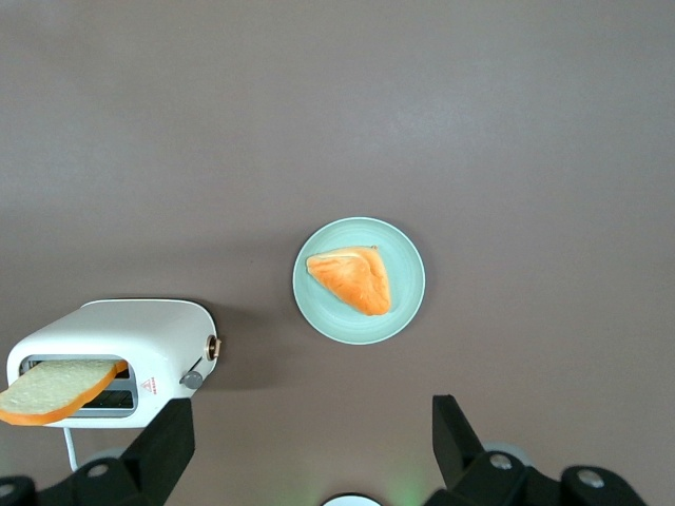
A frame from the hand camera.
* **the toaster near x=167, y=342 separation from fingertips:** 17 in.
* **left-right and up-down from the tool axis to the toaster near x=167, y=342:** Left 9 in, down 4 in.
